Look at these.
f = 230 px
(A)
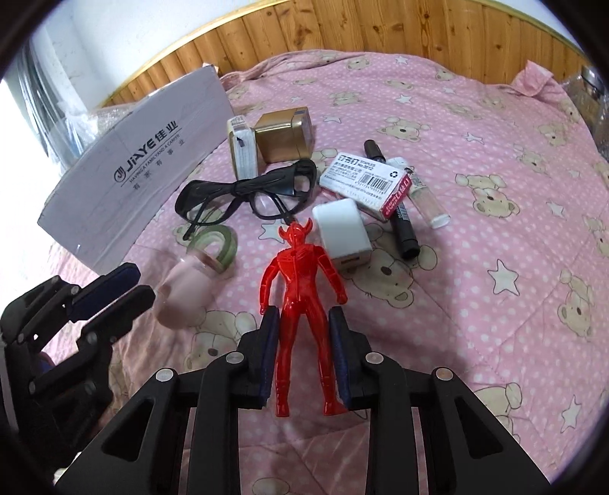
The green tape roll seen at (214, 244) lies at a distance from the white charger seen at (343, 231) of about 0.112 metres.
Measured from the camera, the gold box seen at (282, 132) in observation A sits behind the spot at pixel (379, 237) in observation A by 0.049 metres.
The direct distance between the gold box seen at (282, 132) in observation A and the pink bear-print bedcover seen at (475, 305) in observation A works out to 0.219 metres.
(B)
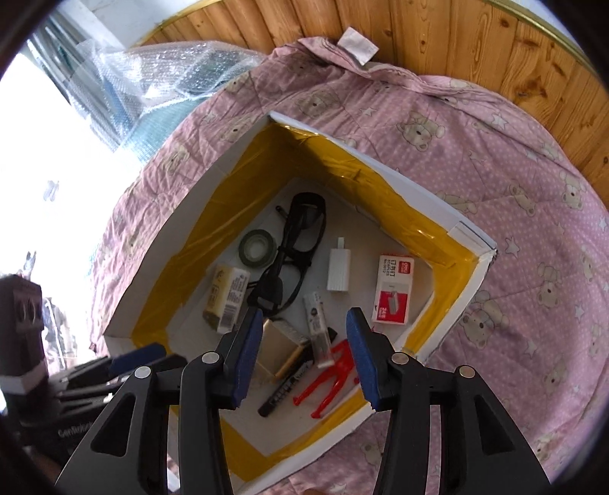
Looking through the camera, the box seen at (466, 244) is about 0.137 metres away.
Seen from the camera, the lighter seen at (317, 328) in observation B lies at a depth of 0.231 metres.
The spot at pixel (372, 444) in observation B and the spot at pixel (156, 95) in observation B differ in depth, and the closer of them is the spot at pixel (372, 444) in observation B.
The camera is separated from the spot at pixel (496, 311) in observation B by 0.194 metres.
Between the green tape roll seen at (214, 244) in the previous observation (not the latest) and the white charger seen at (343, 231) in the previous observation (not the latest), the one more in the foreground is the white charger.
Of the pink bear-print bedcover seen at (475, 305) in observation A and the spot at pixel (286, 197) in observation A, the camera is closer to the pink bear-print bedcover seen at (475, 305) in observation A.
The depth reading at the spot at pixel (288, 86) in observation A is 0.382 metres.
